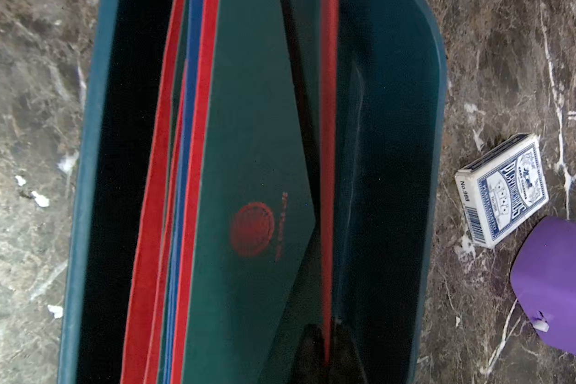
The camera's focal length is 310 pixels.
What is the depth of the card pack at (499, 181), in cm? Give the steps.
Physical size: about 7.0 cm
Edge pixels: (484, 155), (523, 220)
Apparent size = sqrt((523 - 484)^2 + (220 - 155)^2) = 76 px
Distance = focal length * physical size / apparent size = 310 * 7.0 / 76 = 28.6 cm
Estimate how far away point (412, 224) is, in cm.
17.9
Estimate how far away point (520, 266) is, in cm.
30.3
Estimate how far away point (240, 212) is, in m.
0.119
